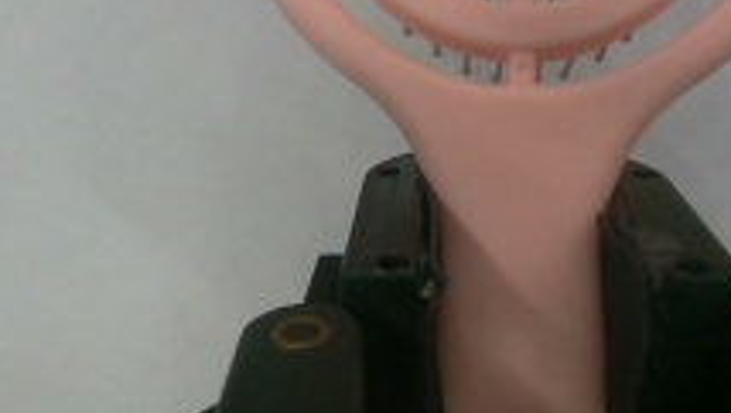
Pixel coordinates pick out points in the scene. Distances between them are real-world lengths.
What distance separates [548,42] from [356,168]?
103 mm

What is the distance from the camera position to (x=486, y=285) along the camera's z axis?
74 mm

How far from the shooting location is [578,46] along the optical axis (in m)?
0.068

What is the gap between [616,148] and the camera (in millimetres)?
72

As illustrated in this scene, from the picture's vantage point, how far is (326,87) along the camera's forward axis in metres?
0.177

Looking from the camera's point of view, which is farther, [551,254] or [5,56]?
[5,56]

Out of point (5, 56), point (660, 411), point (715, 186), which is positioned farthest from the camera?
point (5, 56)

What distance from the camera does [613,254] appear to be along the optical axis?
72 millimetres

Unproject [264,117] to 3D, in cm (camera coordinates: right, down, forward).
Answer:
(-2.3, -2.1, 17.6)

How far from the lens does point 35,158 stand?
179 millimetres

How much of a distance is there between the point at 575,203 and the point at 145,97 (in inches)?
5.24

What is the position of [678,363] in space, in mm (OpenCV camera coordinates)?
(28, 14, 64)

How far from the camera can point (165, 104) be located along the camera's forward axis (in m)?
0.180

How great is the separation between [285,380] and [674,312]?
0.034m

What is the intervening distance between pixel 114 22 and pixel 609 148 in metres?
0.150

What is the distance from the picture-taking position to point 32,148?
18.0cm

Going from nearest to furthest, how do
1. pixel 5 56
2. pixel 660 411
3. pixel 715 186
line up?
pixel 660 411
pixel 715 186
pixel 5 56

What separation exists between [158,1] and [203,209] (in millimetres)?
57

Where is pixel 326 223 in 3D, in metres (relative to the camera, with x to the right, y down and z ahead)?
(-0.008, 0.004, 0.167)

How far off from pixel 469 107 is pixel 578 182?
1.3 cm

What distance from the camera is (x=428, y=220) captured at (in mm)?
75

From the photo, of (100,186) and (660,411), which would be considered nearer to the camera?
(660,411)

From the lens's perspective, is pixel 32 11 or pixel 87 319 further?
pixel 32 11
